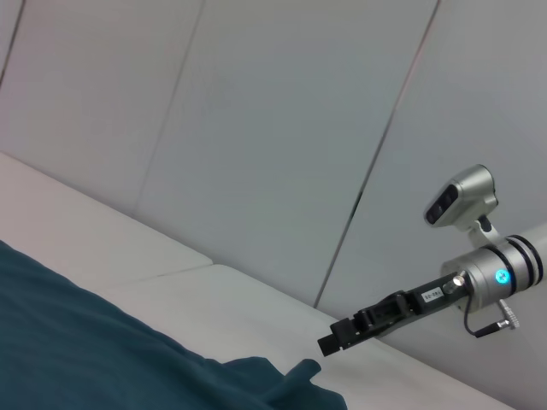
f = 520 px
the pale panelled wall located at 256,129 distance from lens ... 90 cm
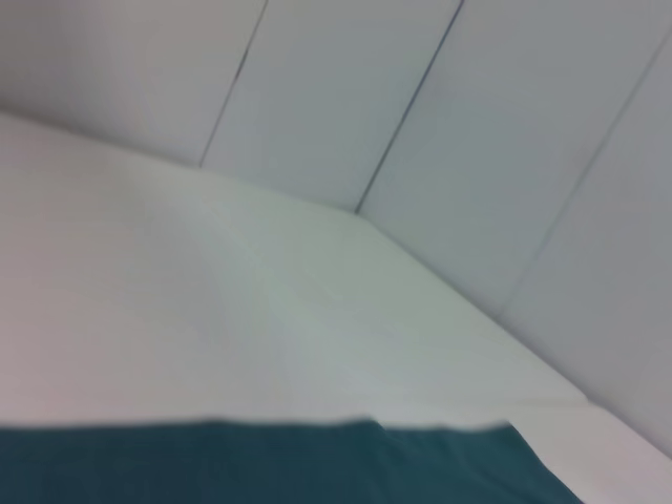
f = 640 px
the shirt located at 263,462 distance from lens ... 44 cm
